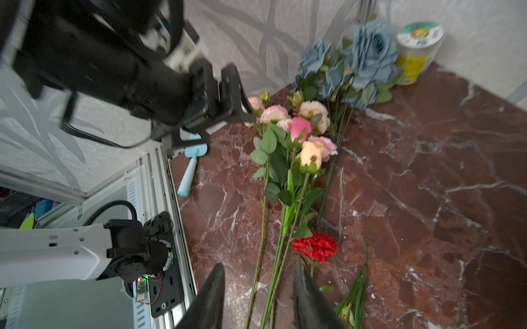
Robot, is the pink flower at (300, 125) under 51 cm from your finger tips? Answer in JSON. Answer: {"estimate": true}
Robot, is the red carnation at (317, 247) under 10 cm from your finger tips? Answer in JSON. Answer: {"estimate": false}
